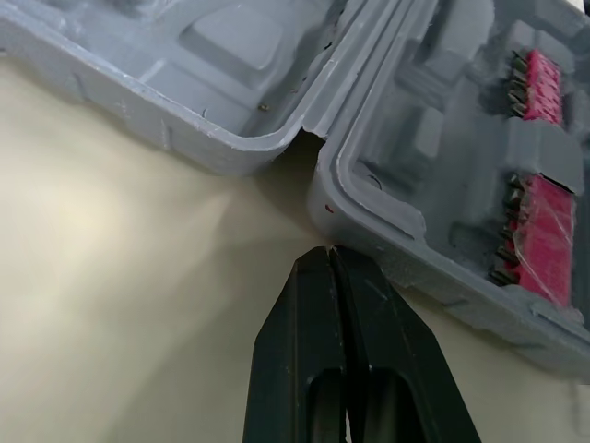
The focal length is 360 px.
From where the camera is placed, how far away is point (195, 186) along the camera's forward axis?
3.81 inches

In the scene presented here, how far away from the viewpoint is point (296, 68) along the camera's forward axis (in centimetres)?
11.8

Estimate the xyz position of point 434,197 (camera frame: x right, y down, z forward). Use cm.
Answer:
(4.4, -0.8, 11.6)

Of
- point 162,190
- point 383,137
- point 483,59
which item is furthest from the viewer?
point 483,59

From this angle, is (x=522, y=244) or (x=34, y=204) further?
(x=522, y=244)

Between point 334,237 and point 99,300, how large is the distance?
2.19 inches

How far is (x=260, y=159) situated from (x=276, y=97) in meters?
0.034

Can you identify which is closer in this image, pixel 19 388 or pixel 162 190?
pixel 19 388

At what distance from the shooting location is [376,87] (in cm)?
9.8

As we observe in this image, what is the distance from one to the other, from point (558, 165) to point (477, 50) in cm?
5.9

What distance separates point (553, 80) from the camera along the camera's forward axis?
0.504 ft

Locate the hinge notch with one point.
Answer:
(310,147)

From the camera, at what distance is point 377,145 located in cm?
11.4

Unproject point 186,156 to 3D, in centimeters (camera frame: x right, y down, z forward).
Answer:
(-2.8, -1.7, 9.3)

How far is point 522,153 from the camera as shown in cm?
12.5

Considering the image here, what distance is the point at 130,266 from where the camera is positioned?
8.4 cm

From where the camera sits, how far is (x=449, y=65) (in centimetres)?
14.2

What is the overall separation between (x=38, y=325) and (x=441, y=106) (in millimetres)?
139
